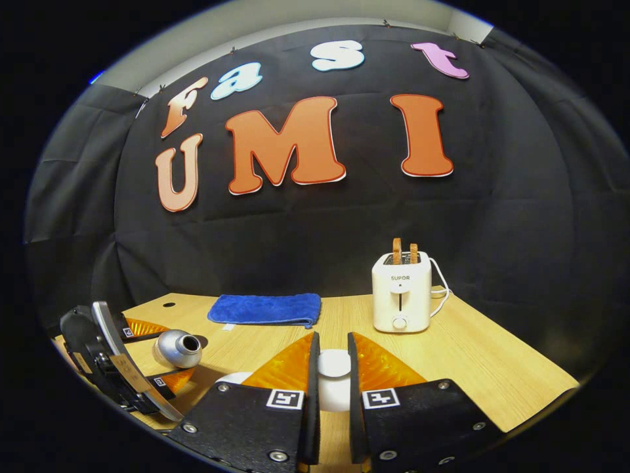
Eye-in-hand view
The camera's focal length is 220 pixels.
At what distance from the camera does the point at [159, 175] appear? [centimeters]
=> approximately 68.2 cm
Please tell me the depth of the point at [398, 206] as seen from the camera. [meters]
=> approximately 0.543 m
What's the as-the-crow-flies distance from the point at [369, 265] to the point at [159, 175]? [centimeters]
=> approximately 93.6 cm
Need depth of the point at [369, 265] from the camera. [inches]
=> approximately 23.6 in
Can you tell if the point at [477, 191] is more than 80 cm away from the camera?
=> no
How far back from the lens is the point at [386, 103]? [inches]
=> approximately 18.9 in
